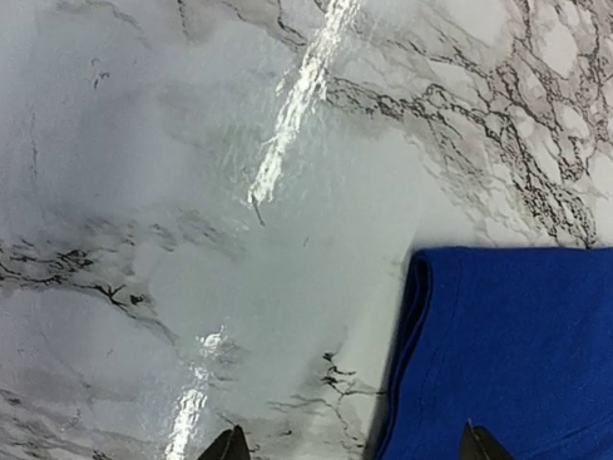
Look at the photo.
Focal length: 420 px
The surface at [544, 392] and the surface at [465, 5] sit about 179 mm from each other.
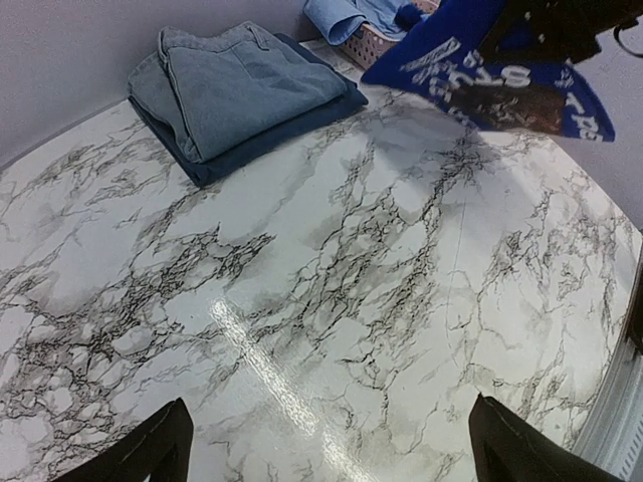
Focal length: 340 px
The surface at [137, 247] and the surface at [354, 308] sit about 218 mm from each other.
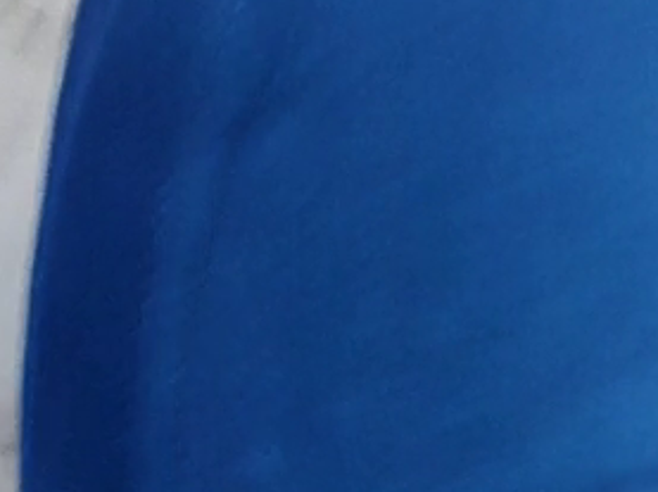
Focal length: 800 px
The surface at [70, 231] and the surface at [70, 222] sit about 1 mm from each other.
